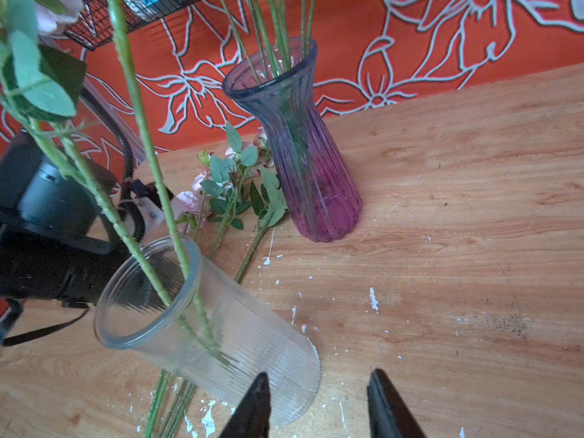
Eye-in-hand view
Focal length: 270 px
How much farther forward along the gripper's pointing direction is the purple vase than the fingertips?
A) 0.12 m
B) 0.03 m
C) 0.26 m
D) 0.06 m

C

